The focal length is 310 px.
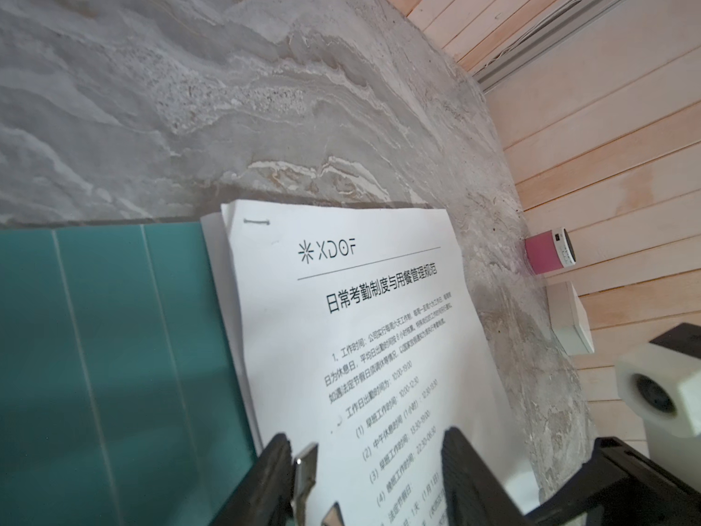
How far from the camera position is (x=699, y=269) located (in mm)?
488

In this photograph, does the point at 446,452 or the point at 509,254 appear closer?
the point at 446,452

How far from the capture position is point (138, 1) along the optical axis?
129mm

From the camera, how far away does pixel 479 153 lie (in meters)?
0.447

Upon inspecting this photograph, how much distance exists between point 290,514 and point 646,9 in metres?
0.770

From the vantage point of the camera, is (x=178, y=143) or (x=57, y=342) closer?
(x=57, y=342)

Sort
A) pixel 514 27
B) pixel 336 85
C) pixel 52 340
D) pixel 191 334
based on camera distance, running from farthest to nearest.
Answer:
1. pixel 514 27
2. pixel 336 85
3. pixel 191 334
4. pixel 52 340

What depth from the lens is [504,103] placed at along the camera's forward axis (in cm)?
62.6

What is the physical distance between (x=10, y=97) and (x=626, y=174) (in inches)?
28.96

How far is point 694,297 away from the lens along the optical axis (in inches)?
19.55

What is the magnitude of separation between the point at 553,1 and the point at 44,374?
726mm

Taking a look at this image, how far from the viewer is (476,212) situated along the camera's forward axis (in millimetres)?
363

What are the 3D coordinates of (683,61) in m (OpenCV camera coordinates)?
(0.522, -0.295, 0.465)

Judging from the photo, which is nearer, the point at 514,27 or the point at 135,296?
the point at 135,296

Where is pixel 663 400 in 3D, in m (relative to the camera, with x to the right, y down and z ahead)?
(0.153, 0.063, 0.142)

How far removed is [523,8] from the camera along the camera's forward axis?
0.491 metres

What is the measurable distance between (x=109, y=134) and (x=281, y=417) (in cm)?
10.8

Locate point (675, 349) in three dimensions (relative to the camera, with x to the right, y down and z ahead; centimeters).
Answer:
(16.1, 4.0, 14.5)

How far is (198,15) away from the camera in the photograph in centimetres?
14.8

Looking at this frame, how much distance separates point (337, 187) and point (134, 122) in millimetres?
99

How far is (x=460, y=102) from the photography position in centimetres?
44.7

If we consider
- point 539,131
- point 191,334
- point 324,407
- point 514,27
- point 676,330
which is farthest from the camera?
point 539,131

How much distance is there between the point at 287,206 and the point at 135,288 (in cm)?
6.7
